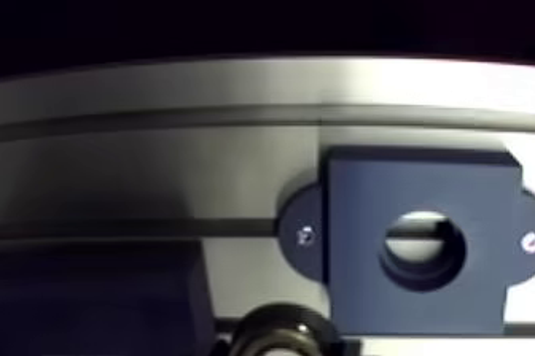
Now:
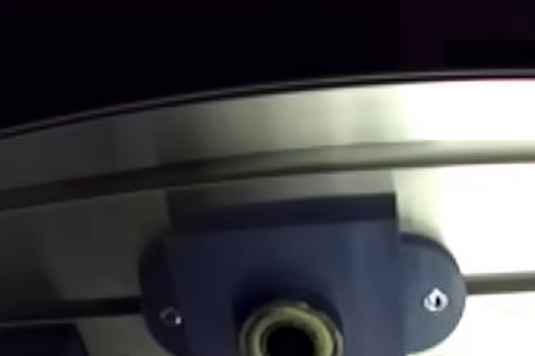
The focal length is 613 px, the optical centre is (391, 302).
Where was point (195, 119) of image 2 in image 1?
[356, 70]
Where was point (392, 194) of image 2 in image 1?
[508, 152]
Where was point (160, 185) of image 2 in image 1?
[312, 121]
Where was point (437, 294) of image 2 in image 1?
[532, 237]
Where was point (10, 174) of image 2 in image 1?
[166, 95]
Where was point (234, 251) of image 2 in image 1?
[389, 179]
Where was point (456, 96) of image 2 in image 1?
out of view
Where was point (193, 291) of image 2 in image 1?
[345, 210]
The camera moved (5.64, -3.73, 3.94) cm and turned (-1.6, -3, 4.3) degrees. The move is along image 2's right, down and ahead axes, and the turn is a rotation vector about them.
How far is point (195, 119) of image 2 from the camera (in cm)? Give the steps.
In image 1: (356, 70)
Lens distortion: too large to triangulate
Estimated depth ≈ 18.9 cm
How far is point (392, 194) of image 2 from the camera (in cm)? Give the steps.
In image 1: (508, 152)
Lens distortion: too large to triangulate
Estimated depth ≈ 19.9 cm
